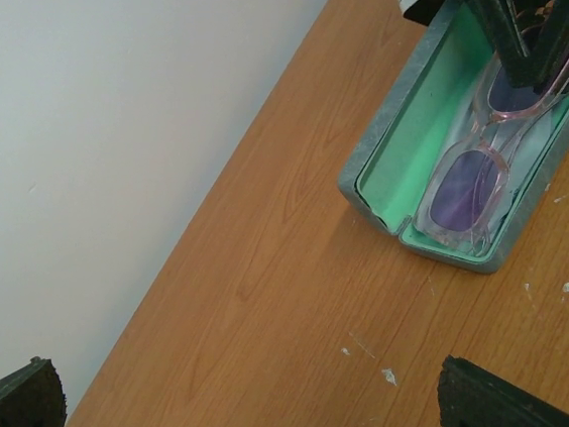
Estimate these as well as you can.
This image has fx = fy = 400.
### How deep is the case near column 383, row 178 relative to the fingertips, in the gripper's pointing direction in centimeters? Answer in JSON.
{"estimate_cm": 19}

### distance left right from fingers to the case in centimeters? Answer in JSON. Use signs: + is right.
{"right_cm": 9}

